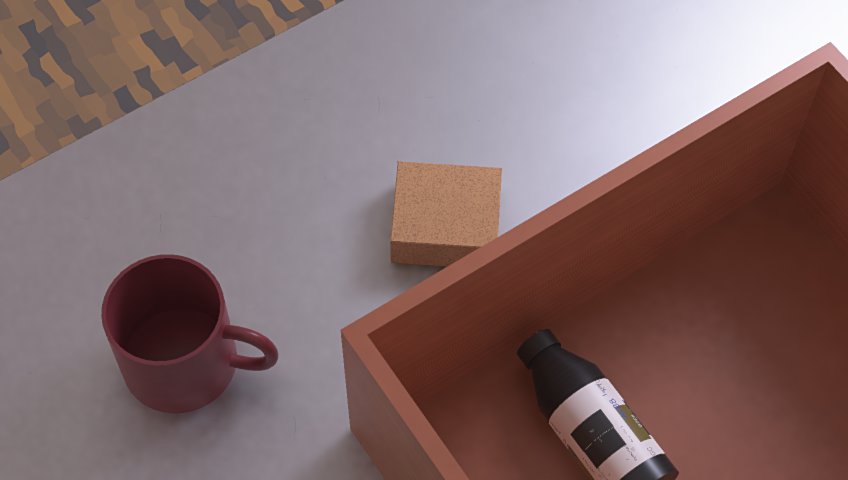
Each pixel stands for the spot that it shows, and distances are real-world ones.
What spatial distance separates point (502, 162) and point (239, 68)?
229mm

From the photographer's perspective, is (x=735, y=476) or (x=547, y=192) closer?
(x=735, y=476)

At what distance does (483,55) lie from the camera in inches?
51.90

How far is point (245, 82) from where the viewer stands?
1.305 meters

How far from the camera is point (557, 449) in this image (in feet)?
3.792

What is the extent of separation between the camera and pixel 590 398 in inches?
44.03

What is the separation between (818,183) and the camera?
1209mm

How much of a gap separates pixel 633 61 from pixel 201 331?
1.359ft

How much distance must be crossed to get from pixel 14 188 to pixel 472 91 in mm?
369

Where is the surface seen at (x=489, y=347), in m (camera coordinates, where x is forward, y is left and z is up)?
(1.165, -0.047, -0.077)

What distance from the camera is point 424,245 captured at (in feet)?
3.935

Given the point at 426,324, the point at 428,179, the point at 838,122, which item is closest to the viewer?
the point at 426,324

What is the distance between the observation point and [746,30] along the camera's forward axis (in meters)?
1.331

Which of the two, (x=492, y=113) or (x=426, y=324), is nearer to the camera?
(x=426, y=324)

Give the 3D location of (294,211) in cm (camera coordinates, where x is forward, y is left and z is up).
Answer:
(124.9, 10.0, 2.2)

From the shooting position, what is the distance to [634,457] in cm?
109.8

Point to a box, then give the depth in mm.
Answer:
(443, 212), 1209 mm

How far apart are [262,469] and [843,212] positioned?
46.6cm

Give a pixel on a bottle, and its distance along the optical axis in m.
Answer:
(591,415), 1.113 m
